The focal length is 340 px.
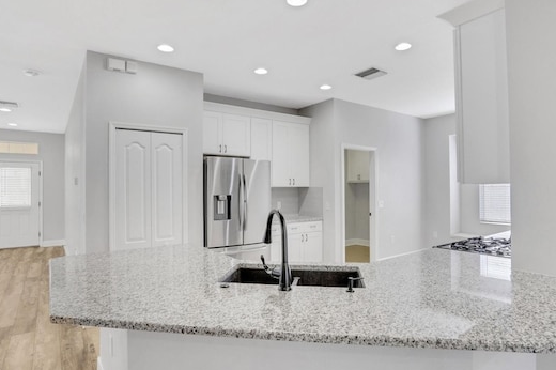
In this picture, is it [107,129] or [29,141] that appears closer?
[107,129]

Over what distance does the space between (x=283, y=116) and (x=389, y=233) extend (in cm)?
271

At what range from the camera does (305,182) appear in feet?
17.5

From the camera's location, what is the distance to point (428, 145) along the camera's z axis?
6.34 m

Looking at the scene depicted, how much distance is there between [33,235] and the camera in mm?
7720

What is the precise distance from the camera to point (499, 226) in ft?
18.0

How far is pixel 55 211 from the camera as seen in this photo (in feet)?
25.9

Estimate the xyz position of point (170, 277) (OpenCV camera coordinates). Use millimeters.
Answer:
(-502, 432, 1593)

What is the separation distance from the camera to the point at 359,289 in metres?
1.40

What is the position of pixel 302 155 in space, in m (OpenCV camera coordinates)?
(0.38, -0.46, 5.30)

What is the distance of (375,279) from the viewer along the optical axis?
5.02 ft

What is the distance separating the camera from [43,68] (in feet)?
12.1

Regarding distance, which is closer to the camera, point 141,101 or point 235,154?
point 141,101

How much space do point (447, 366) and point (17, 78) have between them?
196 inches

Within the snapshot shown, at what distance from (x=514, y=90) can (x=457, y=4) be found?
1139mm

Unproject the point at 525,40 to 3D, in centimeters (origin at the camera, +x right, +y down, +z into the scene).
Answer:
(120, -70, 162)

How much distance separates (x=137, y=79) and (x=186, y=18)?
3.64 ft

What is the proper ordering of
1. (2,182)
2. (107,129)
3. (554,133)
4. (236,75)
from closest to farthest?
(554,133)
(107,129)
(236,75)
(2,182)

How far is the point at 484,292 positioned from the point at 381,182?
446 cm

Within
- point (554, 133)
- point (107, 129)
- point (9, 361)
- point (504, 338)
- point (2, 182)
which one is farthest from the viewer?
point (2, 182)

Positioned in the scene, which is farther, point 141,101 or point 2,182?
point 2,182

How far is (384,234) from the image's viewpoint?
5693mm

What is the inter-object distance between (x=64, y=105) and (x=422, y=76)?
5177 mm
